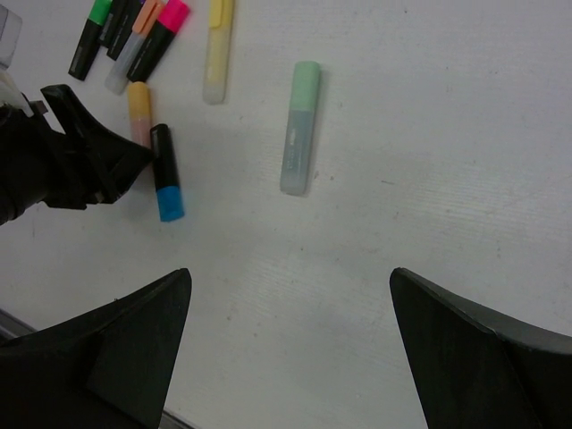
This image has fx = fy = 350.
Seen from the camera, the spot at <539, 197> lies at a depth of 247 millimetres.
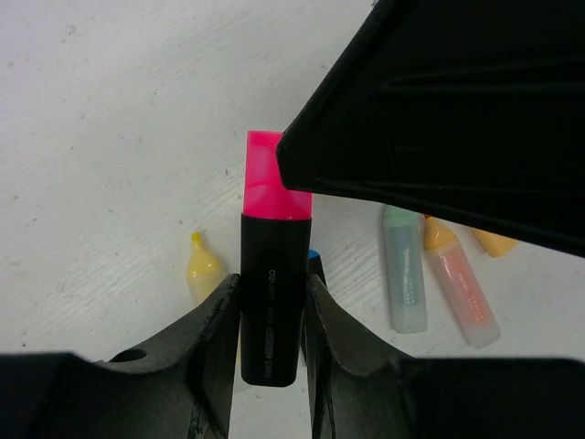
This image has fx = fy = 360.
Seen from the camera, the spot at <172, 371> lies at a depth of 61 millimetres.
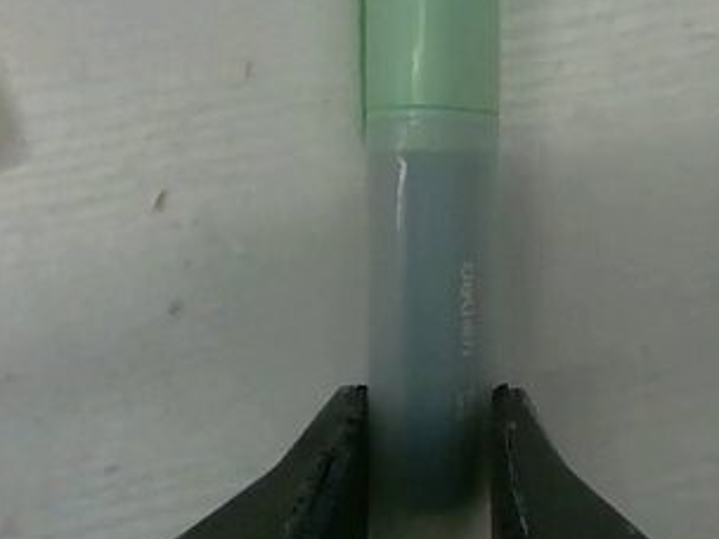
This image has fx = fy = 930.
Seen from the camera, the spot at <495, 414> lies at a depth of 133 millimetres.
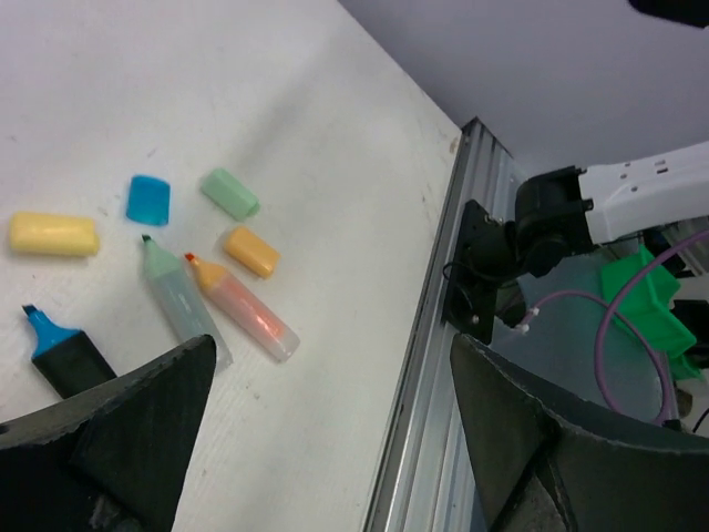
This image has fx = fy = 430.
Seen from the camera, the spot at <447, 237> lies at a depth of 516 millimetres.
